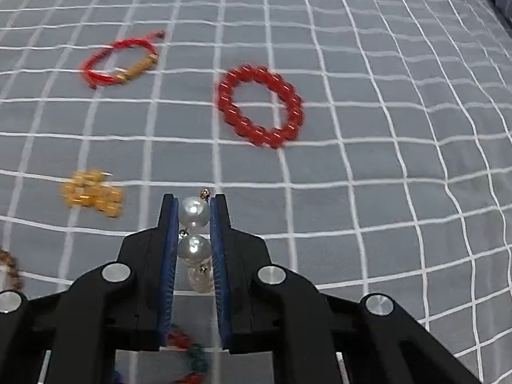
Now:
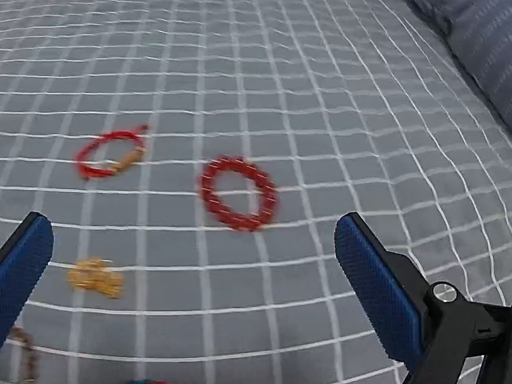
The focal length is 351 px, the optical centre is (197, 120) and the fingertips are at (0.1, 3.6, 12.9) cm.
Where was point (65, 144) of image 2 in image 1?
[73, 54]
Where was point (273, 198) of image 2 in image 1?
[299, 113]
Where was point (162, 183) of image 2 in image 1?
[176, 92]
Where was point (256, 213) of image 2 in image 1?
[279, 128]
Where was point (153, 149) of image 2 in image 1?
[168, 57]
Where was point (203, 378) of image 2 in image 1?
[207, 316]
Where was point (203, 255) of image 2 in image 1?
[218, 171]
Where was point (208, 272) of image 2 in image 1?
[222, 191]
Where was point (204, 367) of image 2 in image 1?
[209, 304]
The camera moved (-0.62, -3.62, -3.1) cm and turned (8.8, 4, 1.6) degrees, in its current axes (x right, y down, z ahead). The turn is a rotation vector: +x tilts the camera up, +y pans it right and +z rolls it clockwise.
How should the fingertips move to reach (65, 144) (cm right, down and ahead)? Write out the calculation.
In image 1: (73, 54)
Lens distortion: too large to triangulate
Estimated depth ≈ 35.1 cm
Right of the camera ≈ -13.9 cm
Down from the camera ≈ 2.6 cm
From the fingertips = (right, down, depth) - fingertips = (-13.9, 2.6, 35.1) - (0.1, 3.6, 12.9) = (-14.0, -1.0, 22.2) cm
Between the fingers? no
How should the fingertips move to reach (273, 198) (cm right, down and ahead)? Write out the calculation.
In image 1: (299, 113)
Lens distortion: too large to triangulate
Estimated depth ≈ 30.4 cm
Right of the camera ≈ 6.9 cm
Down from the camera ≈ 7.0 cm
From the fingertips = (right, down, depth) - fingertips = (6.9, 7.0, 30.4) - (0.1, 3.6, 12.9) = (6.8, 3.4, 17.5) cm
Between the fingers? no
